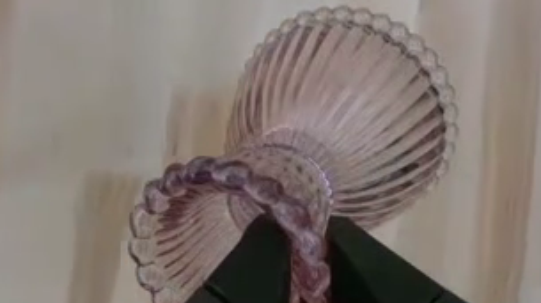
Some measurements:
Estimate, in the real 3D scene, the distance from the point at (336, 225) to the point at (7, 264).
Answer:
26.3 centimetres
What's the depth of the point at (7, 144) in this frame?
Answer:
30.5 centimetres
Find the real distance, not the image one, between the point at (7, 144) and the point at (128, 128).
Answer:
6.5 centimetres
Quick one: the point at (336, 225) or the point at (149, 142), which is farther out from the camera?
Answer:
the point at (149, 142)
Give the depth of the point at (534, 264) relative to the camera.
Answer:
34.9 centimetres
